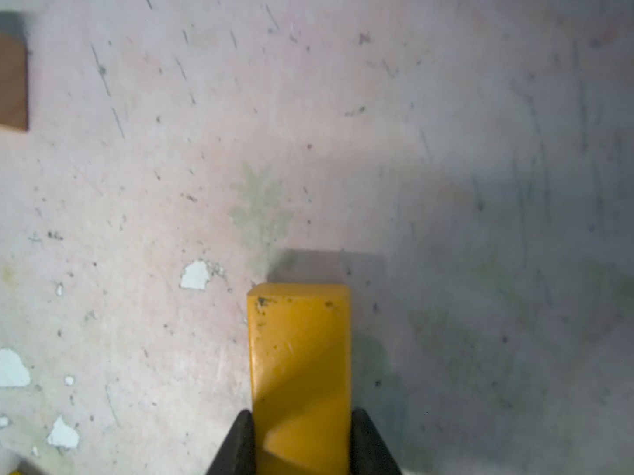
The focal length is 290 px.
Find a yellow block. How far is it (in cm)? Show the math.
Pixel: (298, 315)
Edges: (252, 395), (350, 394)
Apparent span = √((350 − 252)² + (395 − 394)²) = 98 px
Physical span ≈ 2.8 cm
Depth = focal length × physical span ÷ apparent span = 290 × 2.8 ÷ 98 = 8.3 cm
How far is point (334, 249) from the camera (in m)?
0.095
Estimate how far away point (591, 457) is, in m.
0.087
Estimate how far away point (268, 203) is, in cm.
9.8
